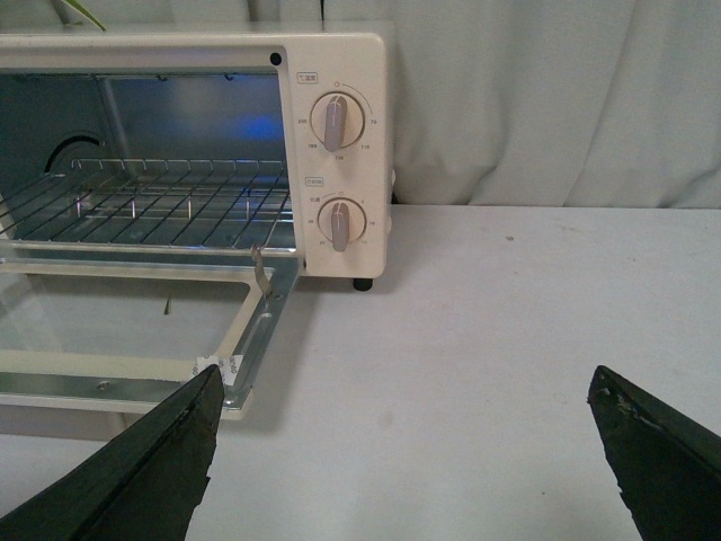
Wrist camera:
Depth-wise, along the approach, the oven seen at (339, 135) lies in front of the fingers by 22.8 cm.
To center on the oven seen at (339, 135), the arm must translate left.
